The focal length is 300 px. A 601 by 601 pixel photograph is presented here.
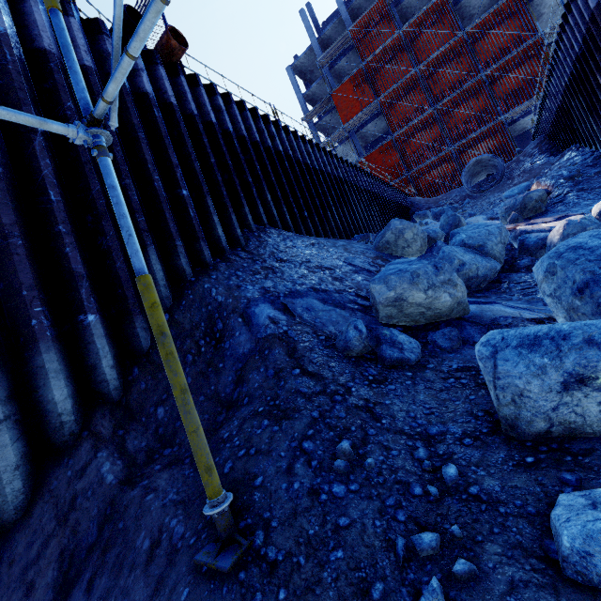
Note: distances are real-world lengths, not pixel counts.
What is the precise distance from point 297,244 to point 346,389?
424 centimetres

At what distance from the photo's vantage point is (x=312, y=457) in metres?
2.14

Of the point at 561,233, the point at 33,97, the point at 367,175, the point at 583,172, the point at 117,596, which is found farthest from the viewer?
the point at 367,175

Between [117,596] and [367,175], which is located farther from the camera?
[367,175]

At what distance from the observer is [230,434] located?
271 centimetres

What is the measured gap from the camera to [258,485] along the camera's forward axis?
80.7 inches

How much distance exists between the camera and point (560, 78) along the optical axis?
11703 mm

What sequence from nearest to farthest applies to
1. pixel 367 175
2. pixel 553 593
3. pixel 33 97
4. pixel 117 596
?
1. pixel 553 593
2. pixel 117 596
3. pixel 33 97
4. pixel 367 175

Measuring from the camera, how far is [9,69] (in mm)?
3822

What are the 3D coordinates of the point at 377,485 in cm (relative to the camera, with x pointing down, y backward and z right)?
(113, -184, 47)

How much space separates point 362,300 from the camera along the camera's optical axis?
4562mm

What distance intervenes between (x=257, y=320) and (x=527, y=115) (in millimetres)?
32800

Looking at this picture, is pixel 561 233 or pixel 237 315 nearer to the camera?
pixel 237 315

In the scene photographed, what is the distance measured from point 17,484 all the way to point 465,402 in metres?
3.92

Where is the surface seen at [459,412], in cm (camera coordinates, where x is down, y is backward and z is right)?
(84, -224, 118)

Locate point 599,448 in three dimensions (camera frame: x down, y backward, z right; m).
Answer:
(0.76, -1.54, 1.54)

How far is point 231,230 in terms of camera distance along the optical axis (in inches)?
240

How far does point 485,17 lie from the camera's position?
24.0 m

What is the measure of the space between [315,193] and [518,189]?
993 centimetres

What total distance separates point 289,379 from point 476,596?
6.66 feet

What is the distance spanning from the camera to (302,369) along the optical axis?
3.12m

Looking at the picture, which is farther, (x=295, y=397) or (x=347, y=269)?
(x=347, y=269)

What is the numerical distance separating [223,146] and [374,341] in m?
5.72
